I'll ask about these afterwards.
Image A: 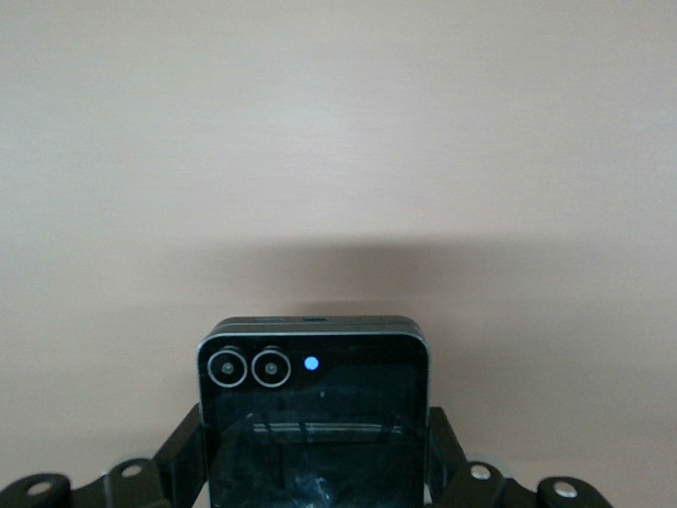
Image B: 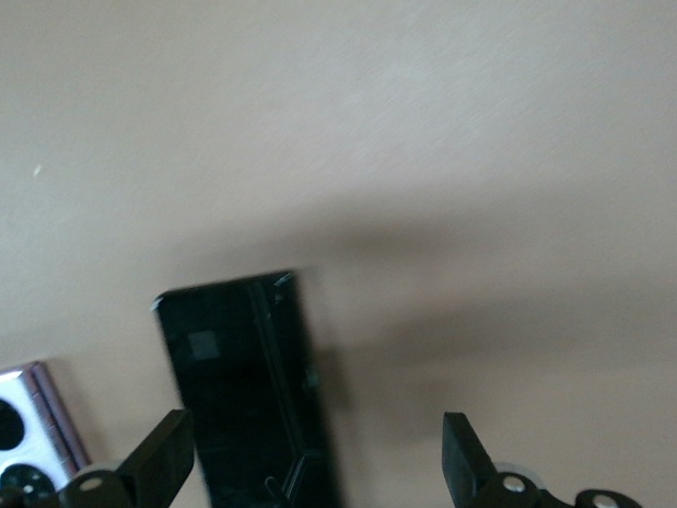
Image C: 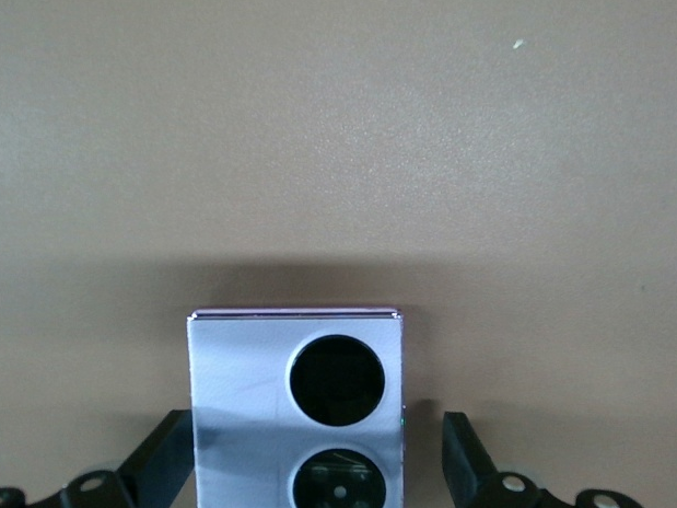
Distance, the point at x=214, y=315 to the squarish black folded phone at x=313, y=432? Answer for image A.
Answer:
102 millimeters
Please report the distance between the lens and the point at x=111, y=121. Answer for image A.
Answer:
200 millimeters
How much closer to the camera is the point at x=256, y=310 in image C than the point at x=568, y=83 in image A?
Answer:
43 millimeters
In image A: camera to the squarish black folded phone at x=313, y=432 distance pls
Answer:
129 millimeters
